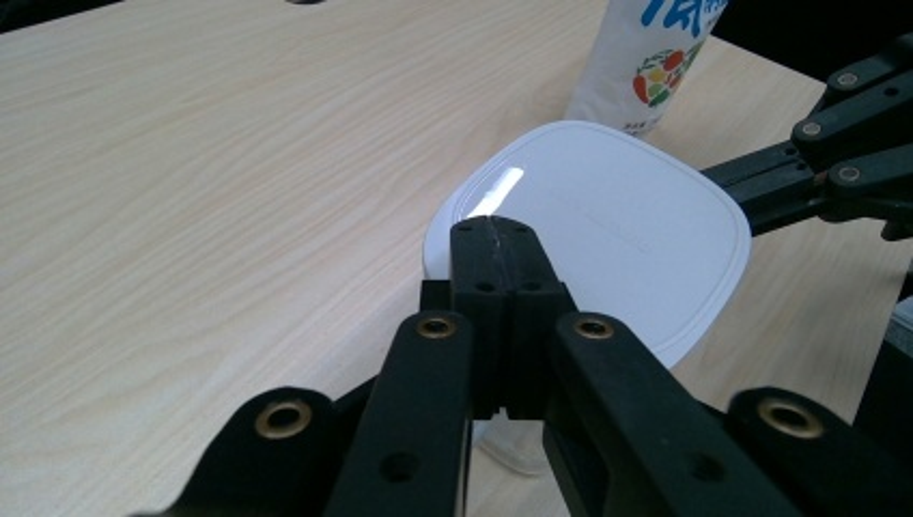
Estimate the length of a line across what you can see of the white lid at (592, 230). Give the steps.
Actual span ~ 7.3 cm
Edges: (465, 183), (734, 282)
Span in pixels = sqrt((734 - 465)**2 + (282 - 183)**2) = 287 px
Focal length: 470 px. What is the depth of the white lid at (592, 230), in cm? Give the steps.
Depth = focal length * actual span / span in pixels = 470 * 7.3 / 287 = 12.0 cm
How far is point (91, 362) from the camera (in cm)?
21.3
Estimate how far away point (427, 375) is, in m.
0.07
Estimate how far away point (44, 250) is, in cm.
24.7
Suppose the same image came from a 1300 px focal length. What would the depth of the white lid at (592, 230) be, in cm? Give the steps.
Depth = focal length * actual span / span in pixels = 1300 * 7.3 / 287 = 33.1 cm
